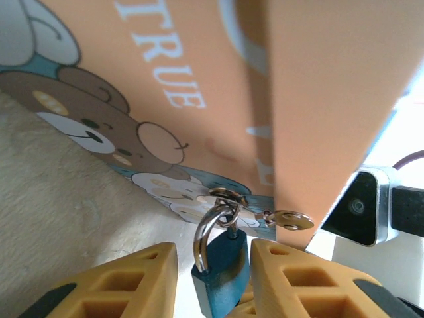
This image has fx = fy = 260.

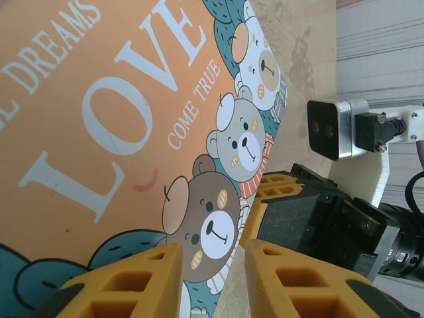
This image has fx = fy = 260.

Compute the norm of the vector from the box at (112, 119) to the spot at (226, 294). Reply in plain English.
A string stretched from the box at (112, 119) to the spot at (226, 294) would measure 238mm.
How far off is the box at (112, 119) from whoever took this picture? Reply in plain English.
The camera depth at the box at (112, 119) is 79mm.
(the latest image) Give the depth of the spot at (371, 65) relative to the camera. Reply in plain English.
The spot at (371, 65) is at a depth of 541mm.
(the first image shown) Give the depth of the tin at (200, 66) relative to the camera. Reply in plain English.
Relative to the camera, the tin at (200, 66) sits at a depth of 38mm.
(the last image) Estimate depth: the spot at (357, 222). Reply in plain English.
The range from the camera to the spot at (357, 222) is 163mm.
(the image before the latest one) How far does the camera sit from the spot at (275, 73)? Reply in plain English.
The depth of the spot at (275, 73) is 35mm.
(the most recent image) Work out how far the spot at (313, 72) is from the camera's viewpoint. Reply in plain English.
Looking through the camera, the spot at (313, 72) is about 419mm away.
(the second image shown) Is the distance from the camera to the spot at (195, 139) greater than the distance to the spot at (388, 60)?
Nope.
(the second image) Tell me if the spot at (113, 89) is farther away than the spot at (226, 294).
Nope.
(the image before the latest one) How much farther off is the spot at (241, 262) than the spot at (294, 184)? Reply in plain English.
Relative to the camera, the spot at (241, 262) is deeper than the spot at (294, 184) by 39mm.
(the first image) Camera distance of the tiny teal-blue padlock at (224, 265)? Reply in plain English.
From the lens, the tiny teal-blue padlock at (224, 265) is about 90mm away.
